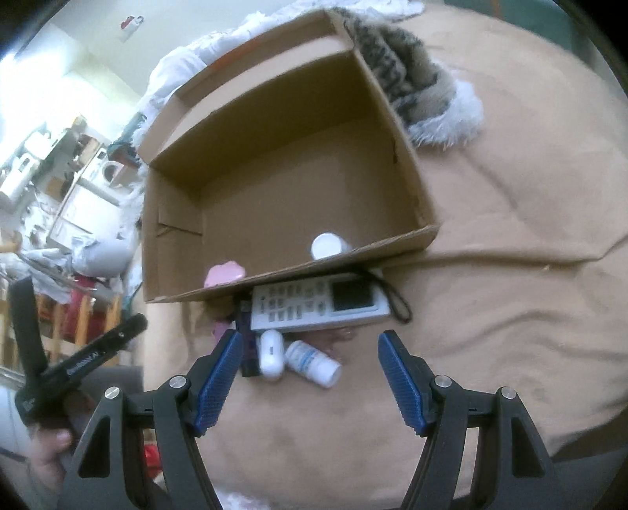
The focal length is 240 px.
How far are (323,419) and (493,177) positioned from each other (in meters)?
0.299

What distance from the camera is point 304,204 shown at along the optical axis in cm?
26.5

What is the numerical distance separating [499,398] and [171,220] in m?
0.347

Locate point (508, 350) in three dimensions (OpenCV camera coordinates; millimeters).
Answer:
(161, 64, 140)

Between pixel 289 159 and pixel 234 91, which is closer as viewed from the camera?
pixel 234 91

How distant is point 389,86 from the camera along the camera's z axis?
9.23 inches

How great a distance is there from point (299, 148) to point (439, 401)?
0.294 m

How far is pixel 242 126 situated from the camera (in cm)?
22.8

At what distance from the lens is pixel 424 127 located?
0.735ft

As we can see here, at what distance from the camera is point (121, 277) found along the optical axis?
5.299 ft

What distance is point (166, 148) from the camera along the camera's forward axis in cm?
22.7

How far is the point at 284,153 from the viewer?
0.281 m

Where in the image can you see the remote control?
[318, 302]

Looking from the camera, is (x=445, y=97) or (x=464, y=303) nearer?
(x=464, y=303)

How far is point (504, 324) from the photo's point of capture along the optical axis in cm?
14.9

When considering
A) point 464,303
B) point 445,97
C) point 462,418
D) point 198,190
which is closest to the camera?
point 462,418

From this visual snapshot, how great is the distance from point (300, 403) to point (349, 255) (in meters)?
0.147

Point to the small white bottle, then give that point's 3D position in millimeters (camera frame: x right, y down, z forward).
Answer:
(313, 363), at (1, 77, 194)

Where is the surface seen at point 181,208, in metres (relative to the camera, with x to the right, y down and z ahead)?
(-0.181, -0.088, 0.292)
